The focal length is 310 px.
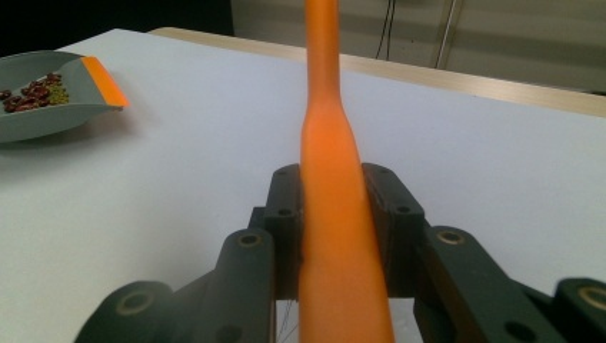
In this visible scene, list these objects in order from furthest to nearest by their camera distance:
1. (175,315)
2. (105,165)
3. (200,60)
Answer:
(200,60), (105,165), (175,315)

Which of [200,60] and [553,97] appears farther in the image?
[200,60]

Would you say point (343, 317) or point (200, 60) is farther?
point (200, 60)

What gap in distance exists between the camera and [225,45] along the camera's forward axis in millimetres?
518

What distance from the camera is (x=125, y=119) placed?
316mm

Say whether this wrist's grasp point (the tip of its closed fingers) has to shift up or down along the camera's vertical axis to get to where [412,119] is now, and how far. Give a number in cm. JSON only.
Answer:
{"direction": "up", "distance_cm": 5.5}

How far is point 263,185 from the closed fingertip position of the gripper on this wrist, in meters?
0.127

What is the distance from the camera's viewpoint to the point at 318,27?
15.7 cm

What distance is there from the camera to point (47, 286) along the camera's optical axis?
17.6cm

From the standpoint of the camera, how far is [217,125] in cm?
30.0

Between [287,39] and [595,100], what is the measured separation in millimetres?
1358

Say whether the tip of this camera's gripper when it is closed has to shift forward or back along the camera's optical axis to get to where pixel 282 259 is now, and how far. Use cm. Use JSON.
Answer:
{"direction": "back", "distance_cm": 3.3}

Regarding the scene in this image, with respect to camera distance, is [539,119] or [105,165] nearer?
[105,165]

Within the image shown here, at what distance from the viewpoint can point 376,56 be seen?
1389 millimetres

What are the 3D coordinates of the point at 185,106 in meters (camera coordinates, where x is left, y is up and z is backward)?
(0.126, 0.069, -0.332)

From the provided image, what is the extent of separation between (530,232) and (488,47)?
129.8 cm

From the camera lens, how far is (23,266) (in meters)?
0.187

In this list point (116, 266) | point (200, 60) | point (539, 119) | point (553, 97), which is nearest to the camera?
point (116, 266)

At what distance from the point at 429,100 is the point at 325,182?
0.264 metres

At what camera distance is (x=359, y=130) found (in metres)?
0.284

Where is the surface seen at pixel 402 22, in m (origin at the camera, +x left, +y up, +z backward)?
(-0.411, 0.611, -1.271)

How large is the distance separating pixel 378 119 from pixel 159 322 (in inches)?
10.77

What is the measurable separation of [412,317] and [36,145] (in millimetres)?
343

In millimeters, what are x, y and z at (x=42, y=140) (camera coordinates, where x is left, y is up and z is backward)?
(246, 28, -292)

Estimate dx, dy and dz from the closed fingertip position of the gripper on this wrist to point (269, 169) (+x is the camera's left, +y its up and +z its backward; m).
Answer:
(0.035, 0.008, -0.135)

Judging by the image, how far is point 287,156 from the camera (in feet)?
0.851

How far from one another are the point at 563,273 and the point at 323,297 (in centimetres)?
17.3
